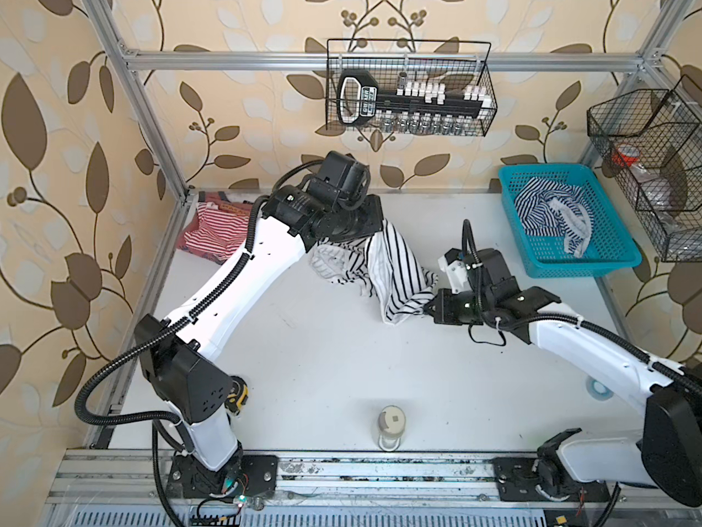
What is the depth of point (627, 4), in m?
0.851
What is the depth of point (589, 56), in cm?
93.1
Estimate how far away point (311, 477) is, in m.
0.768
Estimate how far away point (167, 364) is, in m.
0.487
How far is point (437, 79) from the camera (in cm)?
95.7
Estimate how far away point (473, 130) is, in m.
0.906
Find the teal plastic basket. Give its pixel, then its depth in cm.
(567, 223), 109.4 cm
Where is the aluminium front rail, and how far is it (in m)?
(316, 494), 0.741 m
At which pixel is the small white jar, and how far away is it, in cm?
(392, 420), 72.2 cm
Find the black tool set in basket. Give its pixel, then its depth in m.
(405, 104), 0.851 m
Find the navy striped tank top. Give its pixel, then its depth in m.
(545, 208), 1.138 m
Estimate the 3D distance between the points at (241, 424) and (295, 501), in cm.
18.3
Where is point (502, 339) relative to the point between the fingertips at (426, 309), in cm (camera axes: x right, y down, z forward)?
10.4, 2.4, -15.1
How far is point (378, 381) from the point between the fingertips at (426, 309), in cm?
19.6
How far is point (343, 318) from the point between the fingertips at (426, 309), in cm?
21.2
